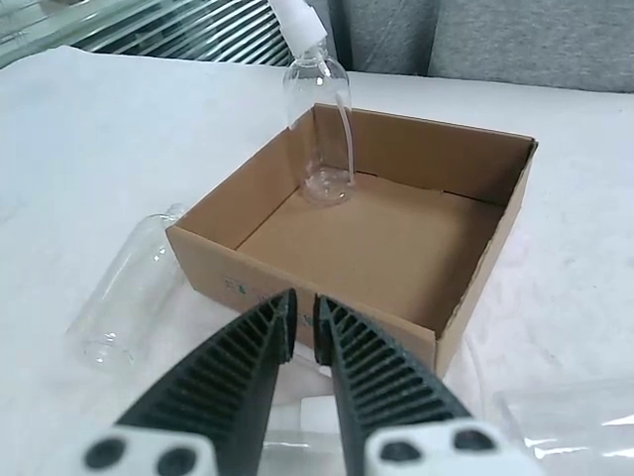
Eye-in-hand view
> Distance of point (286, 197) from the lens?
33.8 centimetres.
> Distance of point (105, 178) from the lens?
38.4 centimetres.
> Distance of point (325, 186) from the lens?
33.3 centimetres.
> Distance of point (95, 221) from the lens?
33.9 centimetres.
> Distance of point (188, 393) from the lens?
9.1 centimetres.
